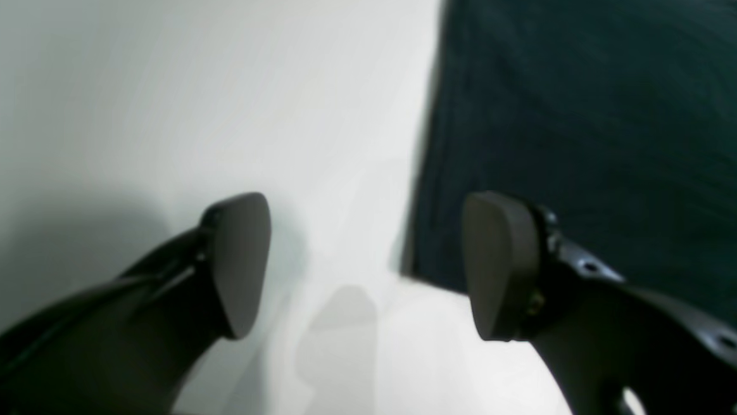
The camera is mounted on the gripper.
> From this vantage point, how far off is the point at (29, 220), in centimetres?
Somewhere near 15.2 centimetres.
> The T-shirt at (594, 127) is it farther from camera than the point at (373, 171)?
Yes
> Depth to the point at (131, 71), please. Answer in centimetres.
Somewhere near 18.3 centimetres.
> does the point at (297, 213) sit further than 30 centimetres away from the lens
No
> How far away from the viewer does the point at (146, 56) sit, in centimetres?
18.8 centimetres, roughly.
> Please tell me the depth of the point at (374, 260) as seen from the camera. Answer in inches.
Close to 7.1 inches.
